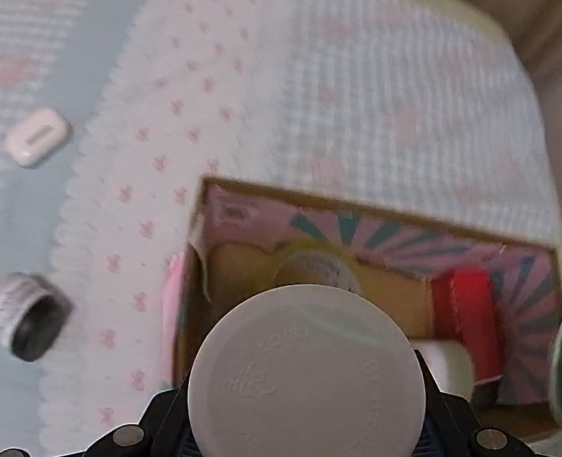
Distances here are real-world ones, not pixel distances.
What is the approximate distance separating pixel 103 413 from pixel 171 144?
0.233 meters

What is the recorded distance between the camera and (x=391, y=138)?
43.4 cm

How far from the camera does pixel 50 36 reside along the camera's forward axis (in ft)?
1.206

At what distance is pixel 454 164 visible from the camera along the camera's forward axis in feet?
1.472

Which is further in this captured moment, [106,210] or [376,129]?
[376,129]

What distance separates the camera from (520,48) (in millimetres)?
693

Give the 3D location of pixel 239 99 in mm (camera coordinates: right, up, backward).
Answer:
(-42, 127, -400)

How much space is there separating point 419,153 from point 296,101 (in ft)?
0.472

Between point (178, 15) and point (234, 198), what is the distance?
27.6 centimetres

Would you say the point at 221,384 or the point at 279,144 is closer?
the point at 221,384

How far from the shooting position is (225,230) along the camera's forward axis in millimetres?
313

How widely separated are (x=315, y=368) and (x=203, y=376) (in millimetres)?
24

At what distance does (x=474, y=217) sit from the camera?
0.426 m

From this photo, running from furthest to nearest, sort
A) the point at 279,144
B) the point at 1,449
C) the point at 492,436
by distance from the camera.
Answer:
the point at 279,144
the point at 1,449
the point at 492,436

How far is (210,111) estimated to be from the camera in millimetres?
387

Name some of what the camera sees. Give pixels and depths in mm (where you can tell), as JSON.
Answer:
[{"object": "white earbud case", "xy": [39, 136], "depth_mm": 329}, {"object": "black-capped white jar", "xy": [29, 316], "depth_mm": 256}, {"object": "clear-lidded jar", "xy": [312, 262]}, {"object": "white bottle", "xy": [307, 398], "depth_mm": 82}, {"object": "cardboard box", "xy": [203, 207], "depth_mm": 270}, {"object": "red box", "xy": [469, 313], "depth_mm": 336}]

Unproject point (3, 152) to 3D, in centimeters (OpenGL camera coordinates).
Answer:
(-25.2, 7.3, -31.8)

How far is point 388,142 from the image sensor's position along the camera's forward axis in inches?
16.95
